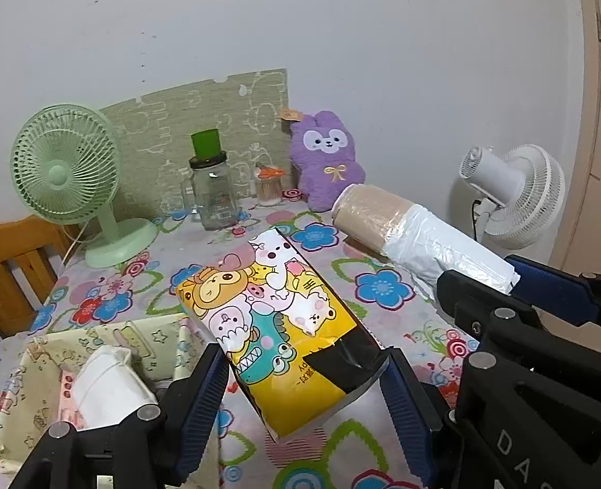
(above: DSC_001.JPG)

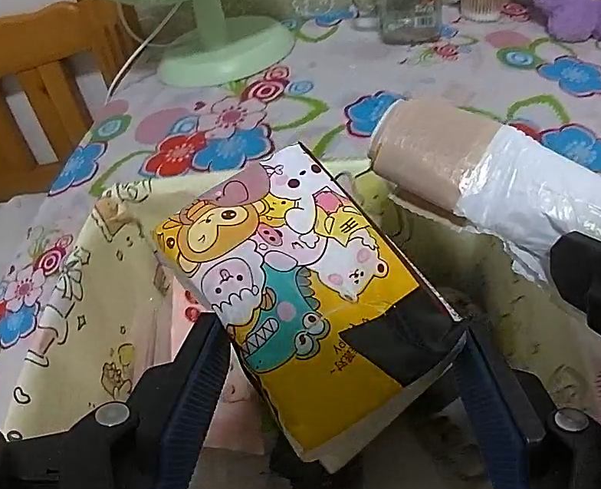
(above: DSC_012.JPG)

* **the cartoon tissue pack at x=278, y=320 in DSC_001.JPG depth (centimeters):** 10.5
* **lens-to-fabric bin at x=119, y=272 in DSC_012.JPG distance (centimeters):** 21.7
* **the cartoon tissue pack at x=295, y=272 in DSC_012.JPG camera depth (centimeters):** 10.9
